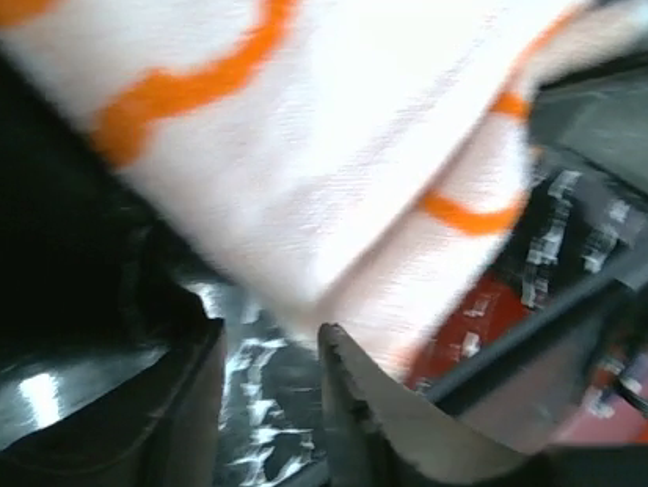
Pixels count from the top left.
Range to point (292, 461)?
Around 8.3 in.
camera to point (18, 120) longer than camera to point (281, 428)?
No.
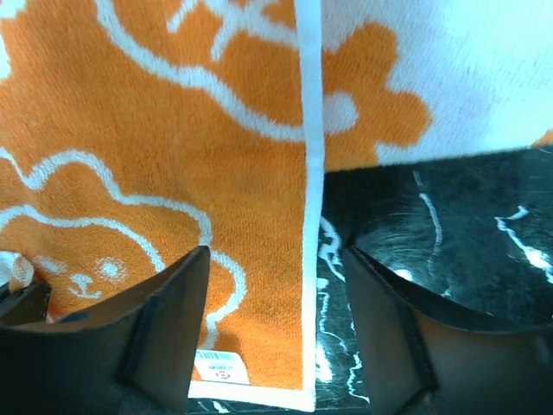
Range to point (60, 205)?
Around 6.1 in.
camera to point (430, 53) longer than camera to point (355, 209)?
No.
